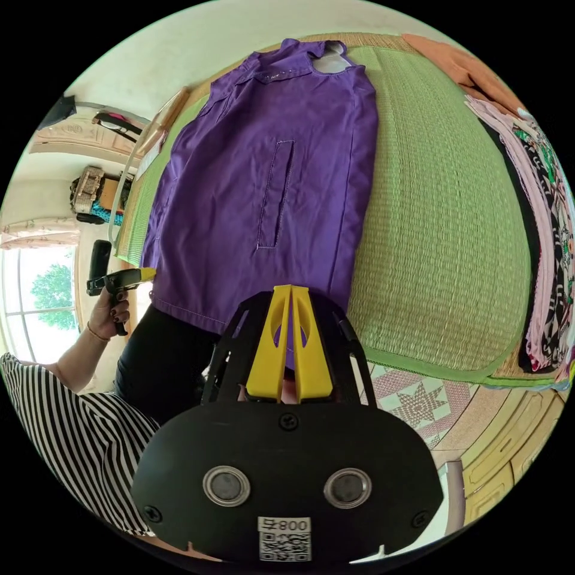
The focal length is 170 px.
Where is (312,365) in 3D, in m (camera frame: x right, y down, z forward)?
(0.010, 0.032, 0.069)

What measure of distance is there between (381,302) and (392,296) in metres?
0.012

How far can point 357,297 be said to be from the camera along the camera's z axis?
16.7 cm

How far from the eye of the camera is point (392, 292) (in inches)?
6.01

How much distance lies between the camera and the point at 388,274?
153 millimetres

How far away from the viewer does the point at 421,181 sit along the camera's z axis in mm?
126

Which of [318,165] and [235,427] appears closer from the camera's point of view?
[235,427]

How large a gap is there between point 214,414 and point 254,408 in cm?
1.4

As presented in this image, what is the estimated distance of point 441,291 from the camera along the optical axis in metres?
0.131

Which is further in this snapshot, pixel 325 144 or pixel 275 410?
pixel 325 144

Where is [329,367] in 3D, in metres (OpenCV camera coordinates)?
(0.017, 0.033, 0.068)

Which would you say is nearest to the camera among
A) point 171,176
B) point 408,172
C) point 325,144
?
point 408,172

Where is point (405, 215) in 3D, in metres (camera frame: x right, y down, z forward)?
(0.120, -0.079, 0.140)

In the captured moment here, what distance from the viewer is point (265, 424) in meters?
0.043

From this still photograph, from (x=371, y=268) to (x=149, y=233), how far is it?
0.563 metres

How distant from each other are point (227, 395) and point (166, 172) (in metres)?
0.618

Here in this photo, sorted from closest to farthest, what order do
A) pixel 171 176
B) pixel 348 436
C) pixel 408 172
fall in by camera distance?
1. pixel 348 436
2. pixel 408 172
3. pixel 171 176

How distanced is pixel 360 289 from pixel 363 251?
4.0 cm

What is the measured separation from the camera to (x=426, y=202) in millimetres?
128

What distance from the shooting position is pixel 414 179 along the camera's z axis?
129mm

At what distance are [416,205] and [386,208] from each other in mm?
35

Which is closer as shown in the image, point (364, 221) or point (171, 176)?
point (364, 221)

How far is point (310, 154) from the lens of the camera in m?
0.172
